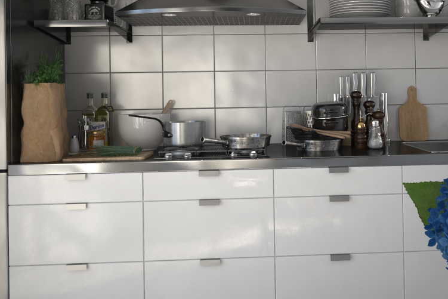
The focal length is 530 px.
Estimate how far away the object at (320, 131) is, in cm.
238.6
